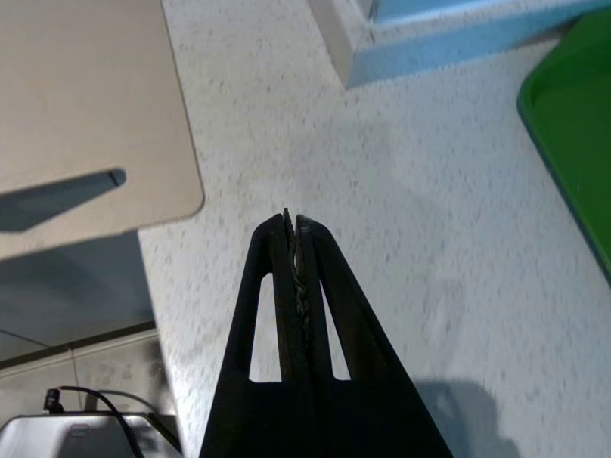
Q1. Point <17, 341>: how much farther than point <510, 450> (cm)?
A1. 57.1 cm

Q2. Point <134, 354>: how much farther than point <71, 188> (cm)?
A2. 76.1 cm

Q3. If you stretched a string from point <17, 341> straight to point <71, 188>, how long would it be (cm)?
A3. 71.3 cm

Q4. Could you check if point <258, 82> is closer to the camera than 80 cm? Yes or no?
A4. yes

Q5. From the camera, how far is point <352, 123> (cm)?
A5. 35.9 cm

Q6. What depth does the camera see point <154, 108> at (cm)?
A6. 35.1 cm

